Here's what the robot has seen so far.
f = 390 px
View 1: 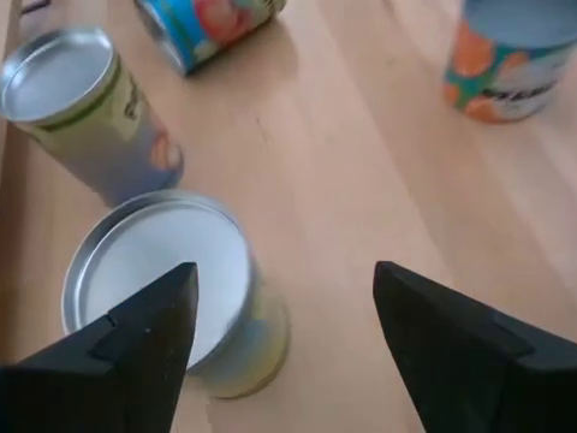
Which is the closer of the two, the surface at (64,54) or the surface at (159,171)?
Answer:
the surface at (64,54)
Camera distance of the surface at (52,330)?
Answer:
22.8 centimeters
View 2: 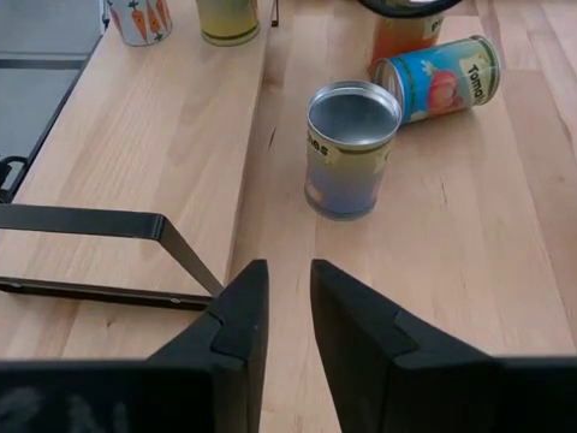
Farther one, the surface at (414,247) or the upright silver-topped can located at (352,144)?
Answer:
the surface at (414,247)
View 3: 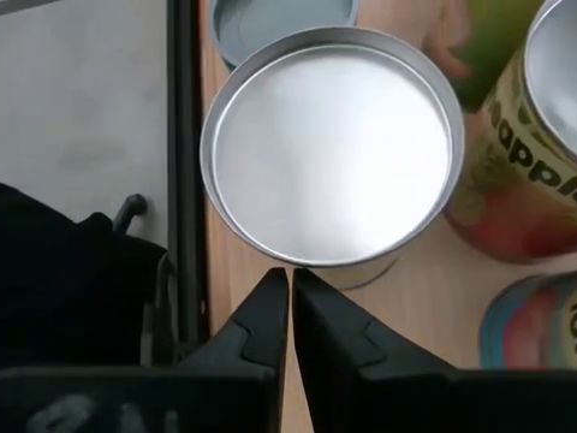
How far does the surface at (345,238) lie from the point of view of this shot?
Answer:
9.9 centimeters
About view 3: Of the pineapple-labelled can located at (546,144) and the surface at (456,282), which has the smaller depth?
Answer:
the pineapple-labelled can located at (546,144)
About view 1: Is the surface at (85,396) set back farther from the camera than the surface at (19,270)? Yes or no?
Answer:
no
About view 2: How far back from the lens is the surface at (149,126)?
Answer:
35.7 centimeters
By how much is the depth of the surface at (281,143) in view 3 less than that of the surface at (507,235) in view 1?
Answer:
11.0 centimeters
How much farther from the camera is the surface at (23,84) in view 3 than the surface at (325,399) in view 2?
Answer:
100.4 centimeters
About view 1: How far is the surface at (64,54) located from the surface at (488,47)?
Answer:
22.4 centimeters
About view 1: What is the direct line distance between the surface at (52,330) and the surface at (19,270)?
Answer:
5.7 centimeters
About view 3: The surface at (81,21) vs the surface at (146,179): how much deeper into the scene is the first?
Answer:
20.8 centimeters
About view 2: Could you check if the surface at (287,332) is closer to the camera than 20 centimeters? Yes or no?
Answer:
no
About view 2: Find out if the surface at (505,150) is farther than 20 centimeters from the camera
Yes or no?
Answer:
yes
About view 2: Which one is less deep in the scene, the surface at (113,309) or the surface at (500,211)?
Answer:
the surface at (113,309)
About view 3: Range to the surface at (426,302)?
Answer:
18.4 centimeters
